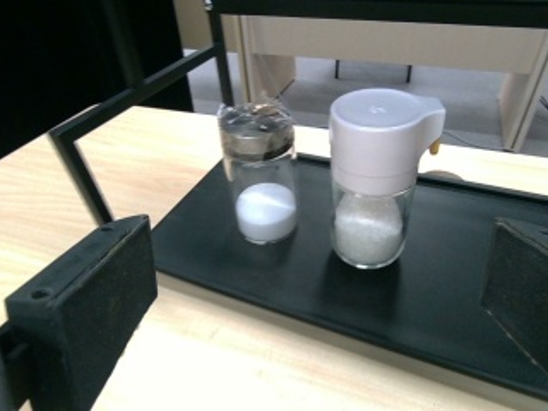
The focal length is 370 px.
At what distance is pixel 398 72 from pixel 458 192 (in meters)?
2.154

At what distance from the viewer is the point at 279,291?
11.42 inches

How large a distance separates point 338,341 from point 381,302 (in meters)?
0.044

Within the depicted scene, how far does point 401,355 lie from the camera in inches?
9.95

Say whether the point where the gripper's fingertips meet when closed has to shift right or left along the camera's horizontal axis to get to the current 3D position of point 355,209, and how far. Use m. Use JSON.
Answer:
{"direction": "right", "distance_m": 0.045}

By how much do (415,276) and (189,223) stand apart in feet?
0.682

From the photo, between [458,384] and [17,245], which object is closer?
[458,384]

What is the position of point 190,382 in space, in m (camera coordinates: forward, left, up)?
(0.250, 0.056, -0.119)

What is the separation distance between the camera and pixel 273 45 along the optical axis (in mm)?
1664

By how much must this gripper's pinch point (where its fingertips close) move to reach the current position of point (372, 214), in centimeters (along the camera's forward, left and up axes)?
(14.3, -5.7, 0.0)

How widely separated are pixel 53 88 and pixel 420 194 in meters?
1.337

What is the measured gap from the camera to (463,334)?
0.250 meters

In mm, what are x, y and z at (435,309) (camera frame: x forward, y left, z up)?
(267, -118, -75)

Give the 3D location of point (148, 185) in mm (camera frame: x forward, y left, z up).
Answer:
(432, 145, 23)

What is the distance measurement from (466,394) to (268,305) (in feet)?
0.461

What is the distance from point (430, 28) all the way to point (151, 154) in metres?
1.323

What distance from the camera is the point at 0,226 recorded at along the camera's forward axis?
39.2cm

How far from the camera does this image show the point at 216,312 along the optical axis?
29.1cm

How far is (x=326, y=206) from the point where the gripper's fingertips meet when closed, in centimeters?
25.5

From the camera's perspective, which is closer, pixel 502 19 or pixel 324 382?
pixel 324 382

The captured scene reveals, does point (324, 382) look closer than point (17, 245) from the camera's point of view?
Yes

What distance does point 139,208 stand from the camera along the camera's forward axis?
40.1 centimetres

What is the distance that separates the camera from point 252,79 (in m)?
1.761

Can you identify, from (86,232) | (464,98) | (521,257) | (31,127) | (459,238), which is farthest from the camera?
(464,98)

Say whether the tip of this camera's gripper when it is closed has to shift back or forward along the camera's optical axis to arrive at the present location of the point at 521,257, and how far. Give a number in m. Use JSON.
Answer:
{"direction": "back", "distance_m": 0.031}

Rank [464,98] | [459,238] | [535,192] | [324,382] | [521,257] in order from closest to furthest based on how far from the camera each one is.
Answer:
[521,257], [324,382], [459,238], [535,192], [464,98]

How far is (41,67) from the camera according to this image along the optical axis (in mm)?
1221
